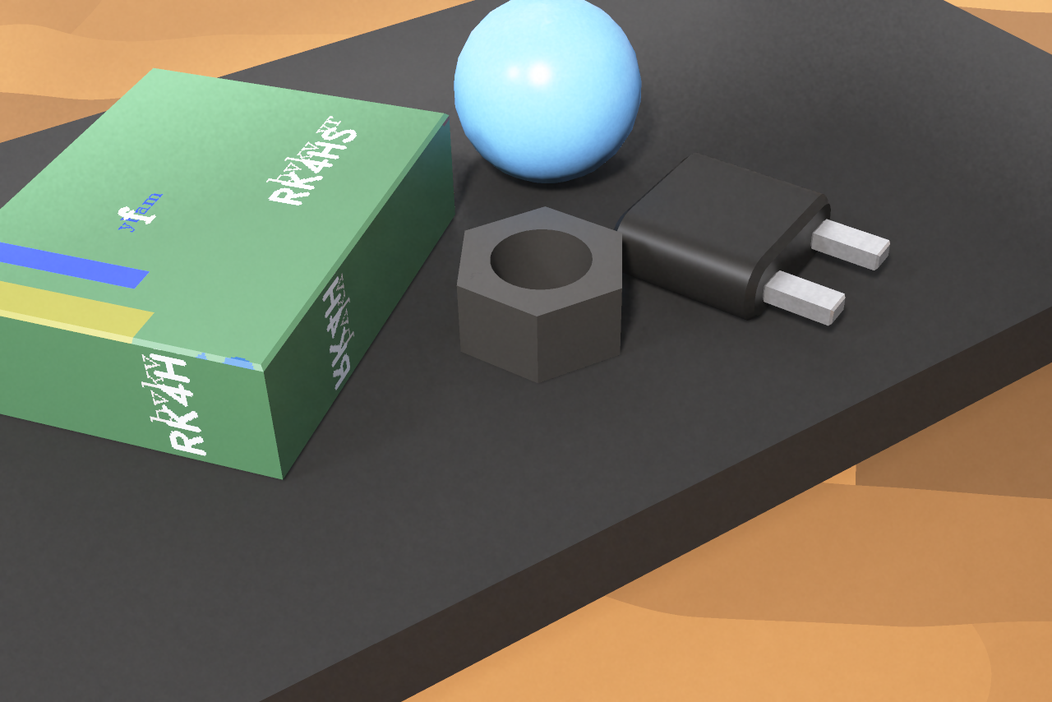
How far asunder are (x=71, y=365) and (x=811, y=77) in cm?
20.7

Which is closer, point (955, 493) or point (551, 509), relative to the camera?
point (551, 509)

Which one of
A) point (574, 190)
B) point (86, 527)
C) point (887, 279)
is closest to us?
point (86, 527)

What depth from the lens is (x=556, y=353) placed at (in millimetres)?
277

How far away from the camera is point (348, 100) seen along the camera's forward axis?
31.1 centimetres

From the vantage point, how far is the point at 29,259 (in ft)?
0.879

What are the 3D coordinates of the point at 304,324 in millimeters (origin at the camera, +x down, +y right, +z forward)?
(-5, -40, 255)

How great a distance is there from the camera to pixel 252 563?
0.245 m

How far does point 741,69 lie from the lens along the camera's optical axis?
375 mm

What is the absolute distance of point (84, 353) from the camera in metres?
0.255

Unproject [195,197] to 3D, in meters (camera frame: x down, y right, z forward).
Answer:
(-0.030, -0.066, 0.283)

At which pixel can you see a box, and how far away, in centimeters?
(214, 264), 26.6 centimeters

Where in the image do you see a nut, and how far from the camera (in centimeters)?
(542, 317), 26.9 centimeters

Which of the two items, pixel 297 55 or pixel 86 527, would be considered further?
pixel 297 55

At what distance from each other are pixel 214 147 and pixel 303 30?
0.487ft

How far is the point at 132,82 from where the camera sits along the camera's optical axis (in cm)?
41.2

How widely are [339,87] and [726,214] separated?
0.124 m

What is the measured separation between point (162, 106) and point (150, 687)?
0.138 metres

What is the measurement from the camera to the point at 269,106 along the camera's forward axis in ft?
1.017
